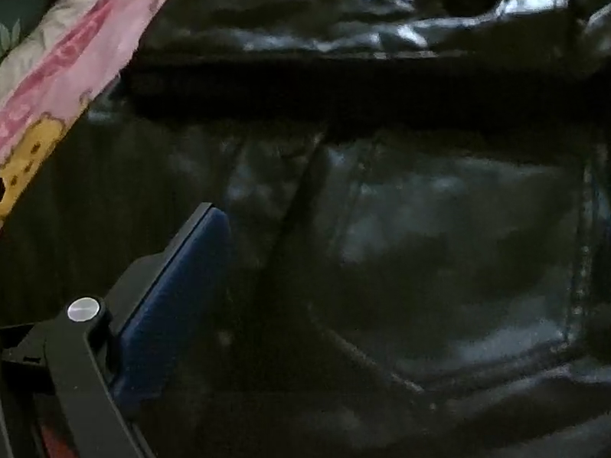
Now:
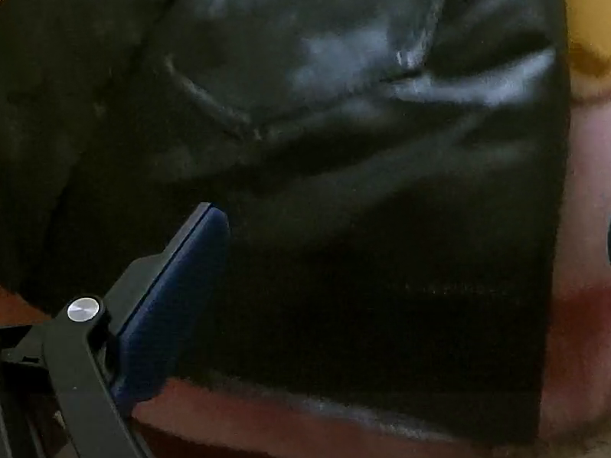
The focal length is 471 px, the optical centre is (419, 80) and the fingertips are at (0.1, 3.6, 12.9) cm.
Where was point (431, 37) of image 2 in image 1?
[585, 309]
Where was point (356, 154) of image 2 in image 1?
[536, 429]
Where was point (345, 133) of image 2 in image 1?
[522, 410]
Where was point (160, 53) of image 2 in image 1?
[297, 296]
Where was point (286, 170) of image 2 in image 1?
[469, 440]
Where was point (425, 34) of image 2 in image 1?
[579, 306]
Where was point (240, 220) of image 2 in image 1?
out of view
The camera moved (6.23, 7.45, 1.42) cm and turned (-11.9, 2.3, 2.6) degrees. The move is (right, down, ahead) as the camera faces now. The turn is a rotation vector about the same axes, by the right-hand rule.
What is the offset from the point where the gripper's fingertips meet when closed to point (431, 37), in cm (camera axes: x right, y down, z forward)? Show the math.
Same point in image 1: (585, 309)
Lens distortion: too large to triangulate
Depth: about 17.3 cm
Right of the camera = (x - centre x) * depth / focal length = (431 - 419) * 17.3 / 471 = 0.4 cm
Down from the camera = (y - centre y) * depth / focal length = (37 - 80) * 17.3 / 471 = -1.6 cm
From the fingertips = (right, down, depth) - fingertips = (0.4, -1.6, 17.3) - (0.1, 3.6, 12.9) = (0.3, -5.2, 4.4) cm
Between the fingers? no
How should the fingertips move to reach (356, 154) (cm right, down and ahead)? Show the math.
Same point in image 1: (536, 429)
Lens distortion: too large to triangulate
Depth: about 14.6 cm
Right of the camera = (x - centre x) * depth / focal length = (356 - 419) * 14.6 / 471 = -2.0 cm
Down from the camera = (y - centre y) * depth / focal length = (154 - 80) * 14.6 / 471 = 2.3 cm
From the fingertips = (right, down, depth) - fingertips = (-2.0, 2.3, 14.6) - (0.1, 3.6, 12.9) = (-2.1, -1.3, 1.7) cm
Between the fingers? no
